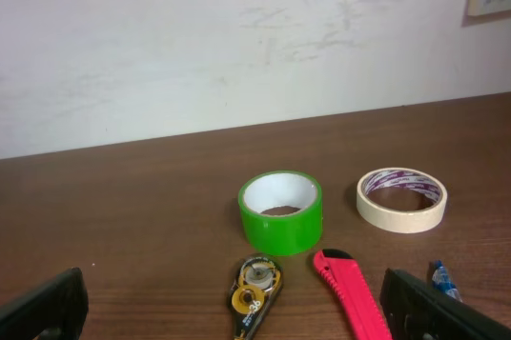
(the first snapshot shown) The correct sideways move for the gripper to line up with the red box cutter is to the right.
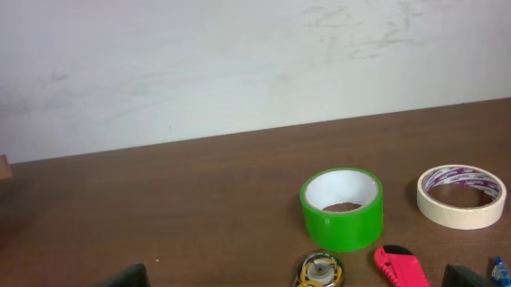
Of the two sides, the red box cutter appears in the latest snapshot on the right.
